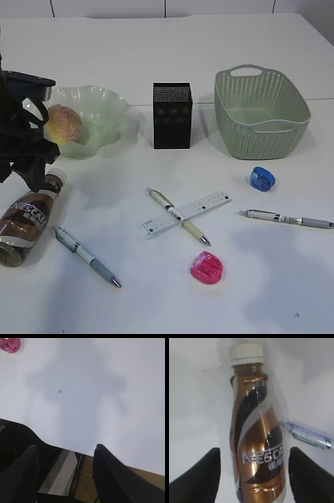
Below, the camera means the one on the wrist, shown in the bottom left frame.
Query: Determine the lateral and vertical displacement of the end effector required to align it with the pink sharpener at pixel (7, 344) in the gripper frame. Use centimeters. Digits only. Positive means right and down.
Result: -8.9, -6.2
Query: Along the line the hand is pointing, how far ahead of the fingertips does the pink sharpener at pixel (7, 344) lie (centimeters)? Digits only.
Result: 20.3
